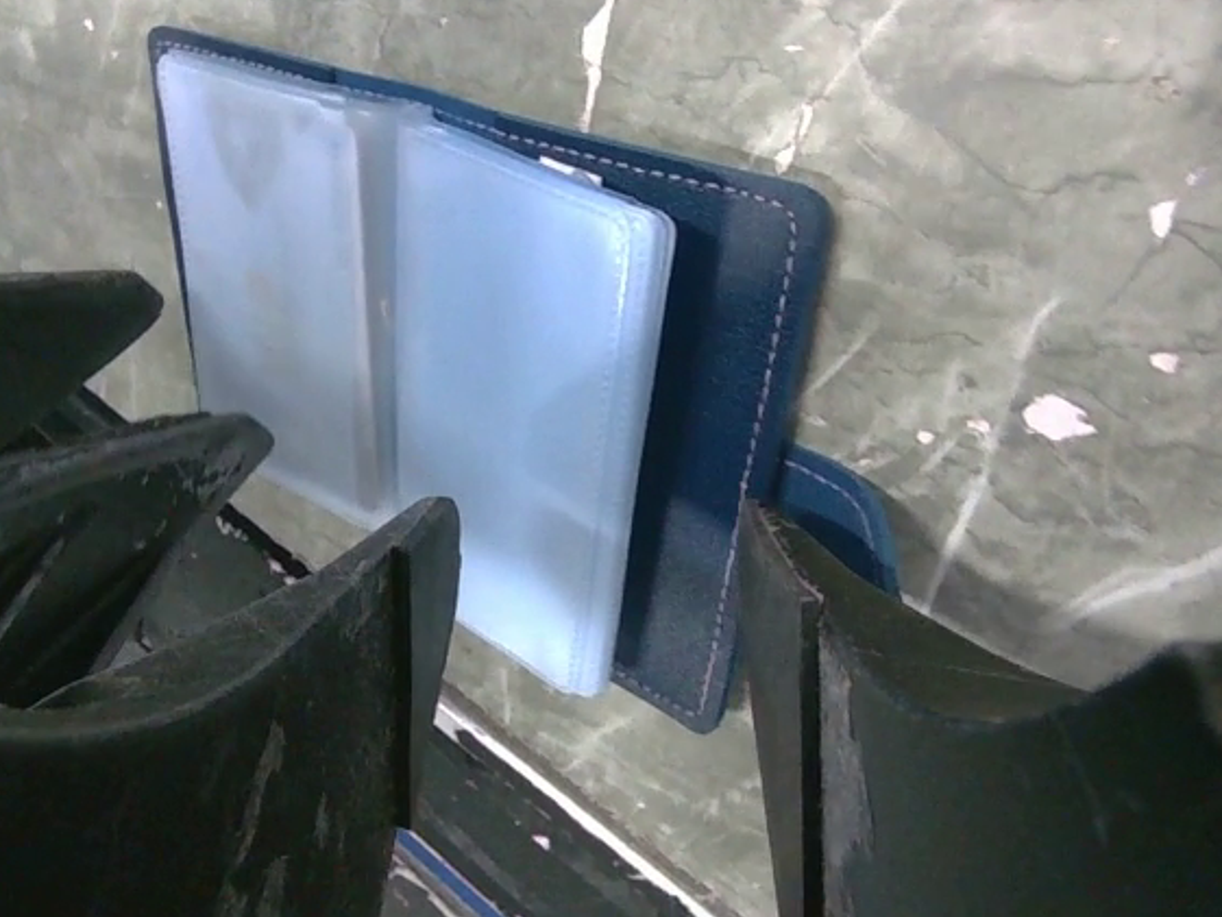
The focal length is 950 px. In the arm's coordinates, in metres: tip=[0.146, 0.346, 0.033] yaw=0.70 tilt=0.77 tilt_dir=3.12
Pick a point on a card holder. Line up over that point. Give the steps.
Card holder: pixel (428, 282)
Spot straight below the gripper: (648, 492)
Offset right in the image ≈ -0.047 m
Offset up in the image ≈ 0.030 m
Image right, in the arm's axes = (cos(yaw), sin(yaw)) = (cos(0.70), sin(0.70)) = (0.765, 0.644)
Image up, in the arm's axes = (-sin(yaw), cos(yaw)) = (-0.644, 0.765)
Move = offset right × image right + offset up × image up = -0.047 × (0.765, 0.644) + 0.030 × (-0.644, 0.765) = (-0.055, -0.007) m
Goal = tip + move = (0.146, 0.346) + (-0.055, -0.007) = (0.091, 0.339) m
Distance to move = √((-0.055)² + (-0.007)²) = 0.055 m
Lined up before moving (within 0.02 m)? 0.055 ≥ 0.02, so no
